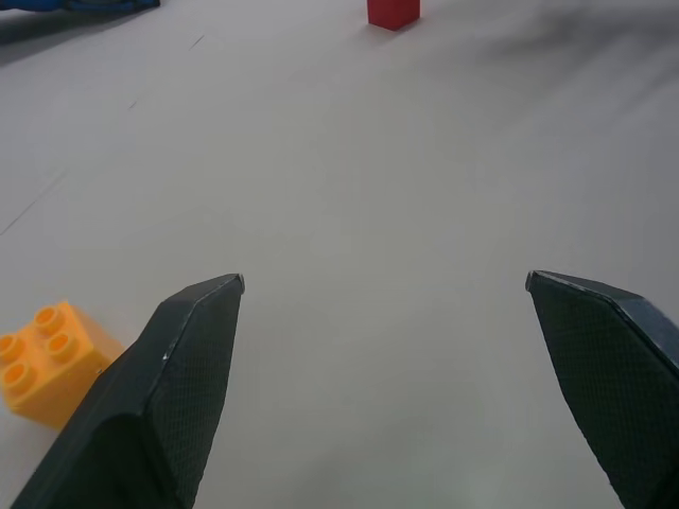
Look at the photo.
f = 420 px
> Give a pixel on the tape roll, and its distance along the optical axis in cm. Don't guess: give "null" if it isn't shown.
null
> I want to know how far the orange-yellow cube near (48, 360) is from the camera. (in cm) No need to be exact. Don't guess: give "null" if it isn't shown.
15 cm
